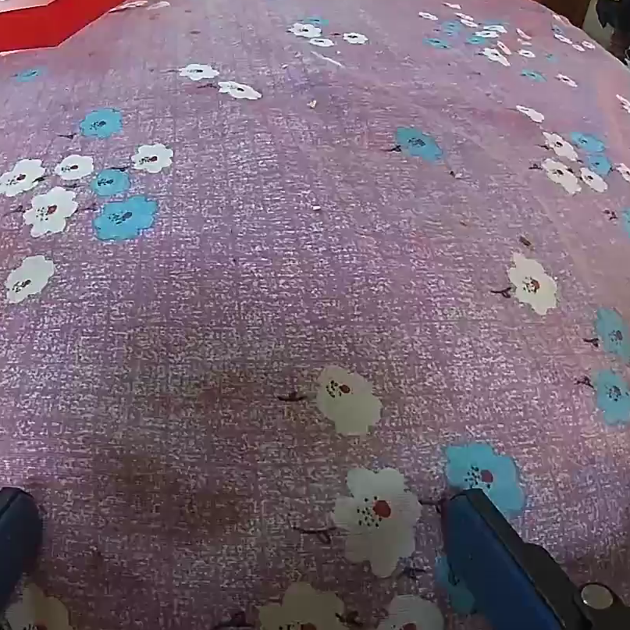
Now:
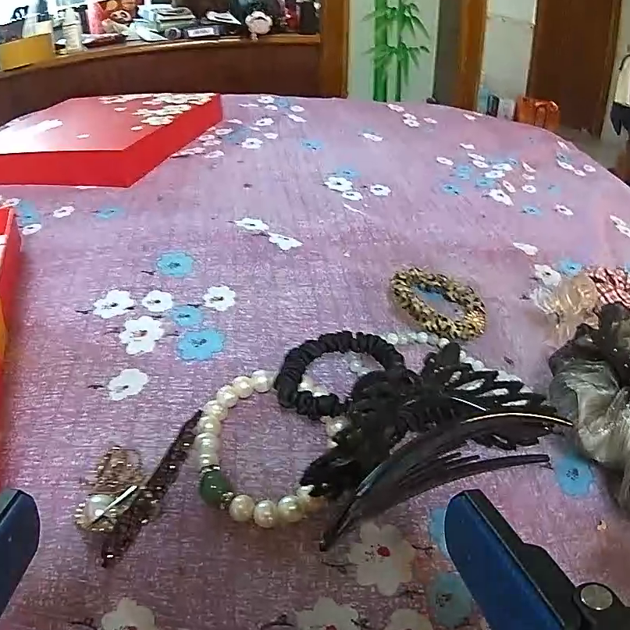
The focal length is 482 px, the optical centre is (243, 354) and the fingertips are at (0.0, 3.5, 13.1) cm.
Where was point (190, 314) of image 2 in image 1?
[114, 179]
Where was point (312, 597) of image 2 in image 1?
[281, 583]
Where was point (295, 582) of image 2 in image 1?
[256, 561]
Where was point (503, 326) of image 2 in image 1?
[515, 197]
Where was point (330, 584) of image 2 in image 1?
[307, 561]
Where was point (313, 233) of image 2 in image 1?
[275, 80]
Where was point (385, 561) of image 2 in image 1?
[383, 524]
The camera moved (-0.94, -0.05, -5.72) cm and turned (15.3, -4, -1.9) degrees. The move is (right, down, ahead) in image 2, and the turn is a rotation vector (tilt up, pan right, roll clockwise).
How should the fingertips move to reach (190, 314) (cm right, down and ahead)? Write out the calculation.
Same point in image 1: (114, 179)
Lens distortion: too large to triangulate
Depth by eye ≈ 26.0 cm
Right of the camera = (x − centre x) × depth ÷ focal length = (190 − 243) × 26.0 ÷ 482 = -2.9 cm
Down from the camera = (y − centre y) × depth ÷ focal length = (314 − 354) × 26.0 ÷ 482 = -2.2 cm
Offset = (right, down, depth) − fingertips = (-2.9, -2.2, 26.0) − (0.0, 3.5, 13.1) = (-2.9, -5.7, 12.9) cm
Would closing now pinch that exact spot? no
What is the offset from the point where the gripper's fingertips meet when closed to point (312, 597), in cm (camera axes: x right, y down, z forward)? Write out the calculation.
Same point in image 1: (281, 583)
Lens distortion: significant, but it mostly cancels in the depth
With the camera's turn undone = (281, 583) rotated by (-15.3, 4, 1.9) degrees = (314, 774)
Shift in y = 774 − 597 = 177 px
Pixels from centre = 774 − 354 = 420 px
Depth = (focal length × move down − pixels from centre × move ahead) ÷ shift = (482 × (-0.05) − 420 × (-5.72)) ÷ 177 = (-24.1 − (-2402.4)) ÷ 177 = 2378.3 ÷ 177 = 13.4 cm
Right of the camera ≈ 2.1 cm
Down from the camera ≈ 7.5 cm
Offset = (right, down, depth) − fingertips = (2.1, 7.5, 13.4) − (0.0, 3.5, 13.1) = (2.1, 4.0, 0.3) cm
Would closing now pinch that exact spot? no
